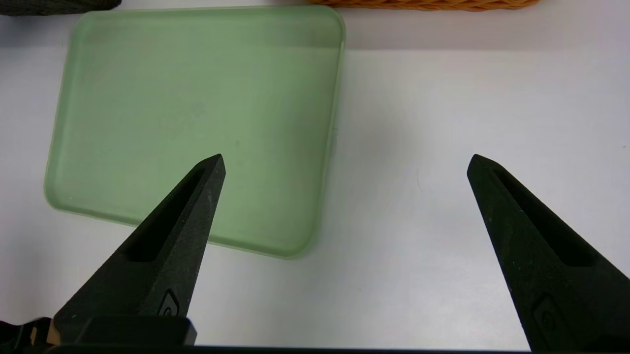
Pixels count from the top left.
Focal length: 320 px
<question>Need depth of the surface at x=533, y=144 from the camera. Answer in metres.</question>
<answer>0.283m</answer>
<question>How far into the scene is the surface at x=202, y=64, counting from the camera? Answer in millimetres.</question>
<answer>384mm</answer>
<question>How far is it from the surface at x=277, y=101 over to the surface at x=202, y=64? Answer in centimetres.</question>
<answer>11.3cm</answer>
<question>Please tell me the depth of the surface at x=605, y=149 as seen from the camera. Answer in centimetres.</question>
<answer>26.8cm</answer>
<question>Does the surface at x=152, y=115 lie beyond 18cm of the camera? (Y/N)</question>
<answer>Y</answer>
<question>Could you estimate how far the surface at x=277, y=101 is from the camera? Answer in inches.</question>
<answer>13.9in</answer>
